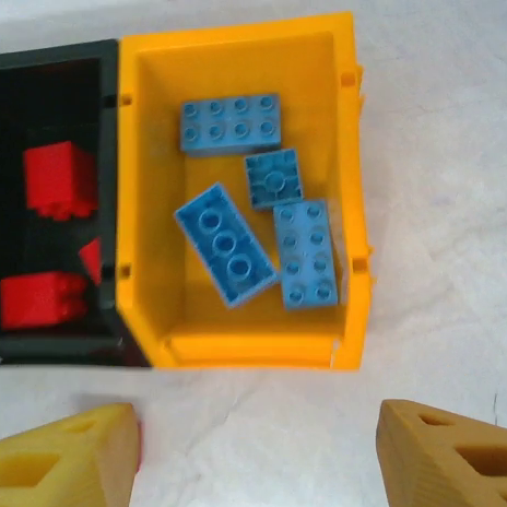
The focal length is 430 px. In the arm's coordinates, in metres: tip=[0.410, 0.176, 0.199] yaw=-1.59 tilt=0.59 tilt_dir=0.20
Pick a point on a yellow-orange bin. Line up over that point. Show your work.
Yellow-orange bin: at (243, 350)
Where the gripper would land: (294, 357)
Gap right in the image ≈ -0.028 m
Gap up in the image ≈ 0.004 m
Image right, in the arm's axes = (cos(yaw), sin(yaw)) = (cos(-1.59), sin(-1.59)) = (-0.019, -1.000)
Image up, in the arm's axes = (-sin(yaw), cos(yaw)) = (1.000, -0.019)
Move = gap right × image right + gap up × image up = -0.028 × (-0.019, -1.000) + 0.004 × (1.000, -0.019) = (0.005, 0.028) m
Target = tip + move = (0.410, 0.176) + (0.005, 0.028) = (0.415, 0.204) m
Distance to move = √(0.005² + 0.028²) = 0.028 m
Already lined up (within 0.02 m)? 0.028 ≥ 0.02, so no
